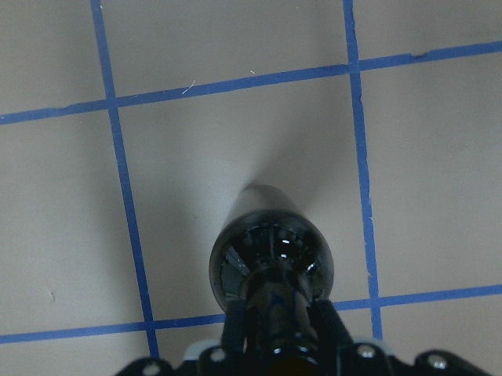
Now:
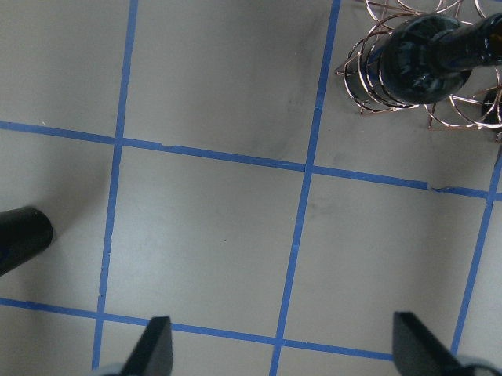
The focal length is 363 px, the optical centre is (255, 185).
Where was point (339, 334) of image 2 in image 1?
out of view
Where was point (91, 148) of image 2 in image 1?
[320, 86]
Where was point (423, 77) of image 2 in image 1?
out of view
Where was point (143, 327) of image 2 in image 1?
[435, 302]
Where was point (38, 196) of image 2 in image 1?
[264, 169]
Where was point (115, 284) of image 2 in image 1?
[387, 256]
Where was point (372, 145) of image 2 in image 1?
out of view
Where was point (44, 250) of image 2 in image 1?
hidden
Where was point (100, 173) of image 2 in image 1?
[338, 116]
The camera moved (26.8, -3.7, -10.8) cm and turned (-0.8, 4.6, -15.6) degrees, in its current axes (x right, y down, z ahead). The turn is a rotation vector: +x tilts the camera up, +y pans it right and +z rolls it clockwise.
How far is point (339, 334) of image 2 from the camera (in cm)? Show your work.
In image 1: out of view, so can't triangulate
Depth by eye: about 49.1 cm
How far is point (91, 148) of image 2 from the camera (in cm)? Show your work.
In image 1: (320, 86)
Lens distortion: small
Without the rotation = (320, 86) rotated by (0.8, -4.6, 15.6) degrees = (315, 99)
Parallax in x = 315 - 91 = 224 px
Pixels from centre = 315 - 255 = 60 px
Depth = (focal length * move right - pixels from centre * move ahead) / parallax = (363 * 26.8 - 60 * (-10.8)) / 224 = (9728.4 - (-648)) / 224 = 10376.4 / 224 = 46.3 cm
